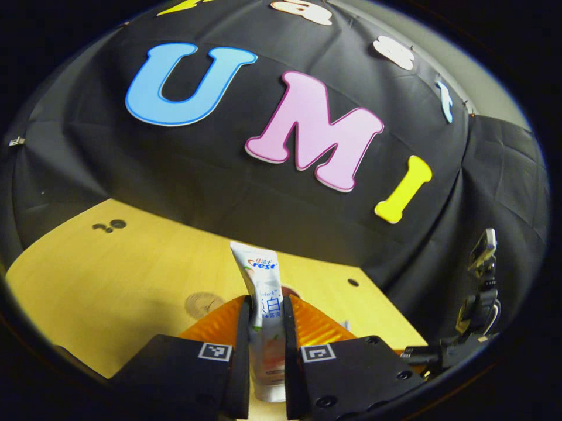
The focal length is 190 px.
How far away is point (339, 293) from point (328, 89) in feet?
2.307

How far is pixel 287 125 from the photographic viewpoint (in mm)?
434

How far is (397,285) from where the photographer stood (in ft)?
2.694

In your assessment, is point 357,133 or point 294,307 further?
point 357,133

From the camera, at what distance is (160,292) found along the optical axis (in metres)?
0.286

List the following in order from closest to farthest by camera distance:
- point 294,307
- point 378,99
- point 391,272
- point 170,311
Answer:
point 294,307 < point 170,311 < point 378,99 < point 391,272

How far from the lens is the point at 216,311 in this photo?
0.317 ft

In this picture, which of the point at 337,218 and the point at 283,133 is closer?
the point at 283,133

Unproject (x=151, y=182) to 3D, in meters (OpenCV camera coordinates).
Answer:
(-0.375, -0.095, 0.448)

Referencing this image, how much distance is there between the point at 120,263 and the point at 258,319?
0.394 meters

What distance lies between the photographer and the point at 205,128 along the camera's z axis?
0.396 metres

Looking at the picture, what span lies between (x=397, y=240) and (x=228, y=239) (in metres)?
0.722

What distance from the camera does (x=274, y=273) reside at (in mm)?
129

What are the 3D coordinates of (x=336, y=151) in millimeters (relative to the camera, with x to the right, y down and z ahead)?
(158, -191, 492)

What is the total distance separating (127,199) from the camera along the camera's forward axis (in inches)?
18.27

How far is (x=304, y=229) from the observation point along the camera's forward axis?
0.616 metres

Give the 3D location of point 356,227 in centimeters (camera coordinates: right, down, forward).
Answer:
(27.6, 6.8, 64.6)

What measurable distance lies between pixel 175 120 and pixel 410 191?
82.4 cm

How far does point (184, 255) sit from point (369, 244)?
0.682 metres

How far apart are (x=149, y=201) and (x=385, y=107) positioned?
0.841m

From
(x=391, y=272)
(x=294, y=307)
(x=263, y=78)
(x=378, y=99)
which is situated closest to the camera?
(x=294, y=307)

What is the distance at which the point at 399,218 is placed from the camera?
0.666m

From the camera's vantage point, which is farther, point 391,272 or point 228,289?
point 391,272
